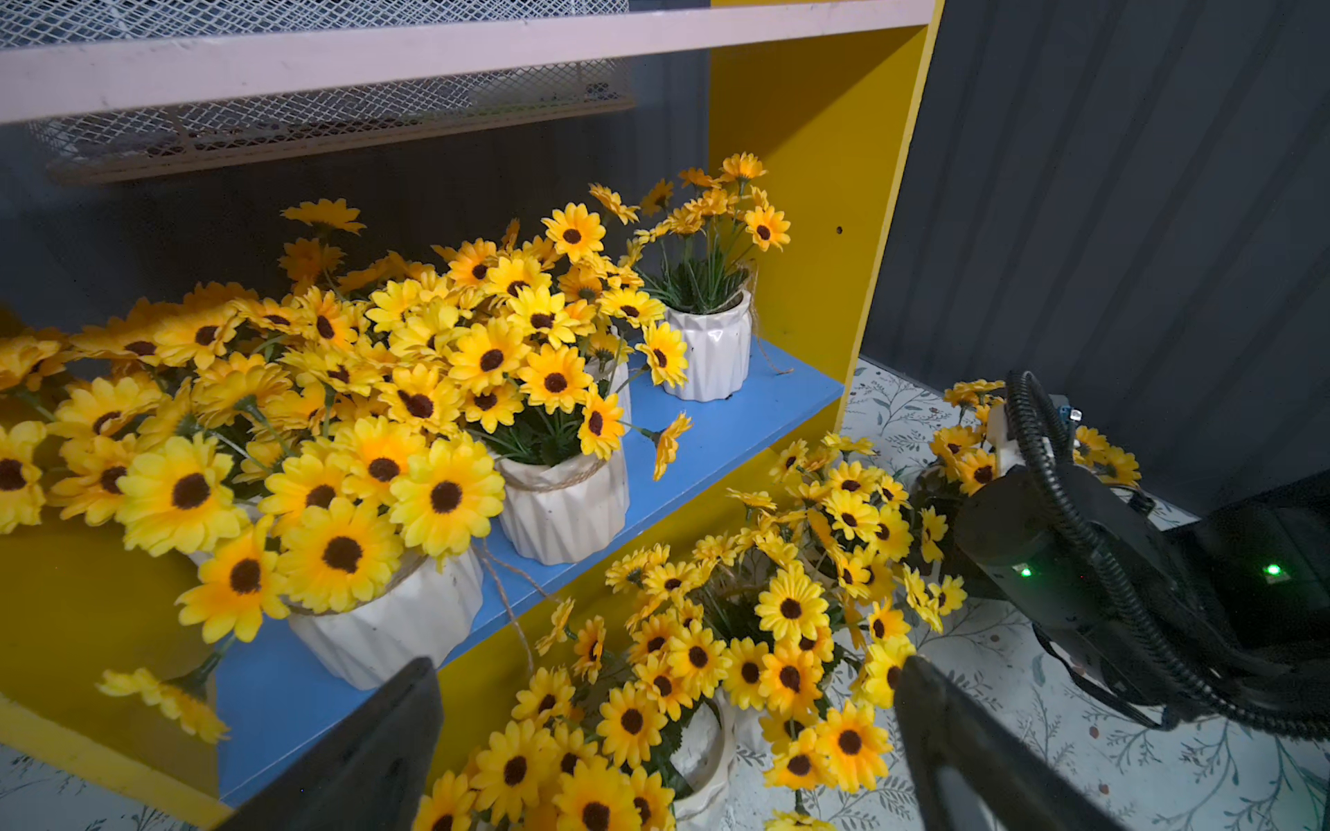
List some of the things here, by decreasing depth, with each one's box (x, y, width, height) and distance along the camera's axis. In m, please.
1. yellow artificial flower plant: [591, 153, 199, 161], 0.404 m
2. white ceramic pot: [662, 289, 90, 113], 0.394 m
3. white ceramic pot: [671, 698, 66, 133], 0.299 m
4. white ceramic pot: [496, 451, 133, 114], 0.279 m
5. yellow artificial flower plant: [418, 434, 548, 397], 0.261 m
6. white ceramic pot: [288, 549, 194, 141], 0.242 m

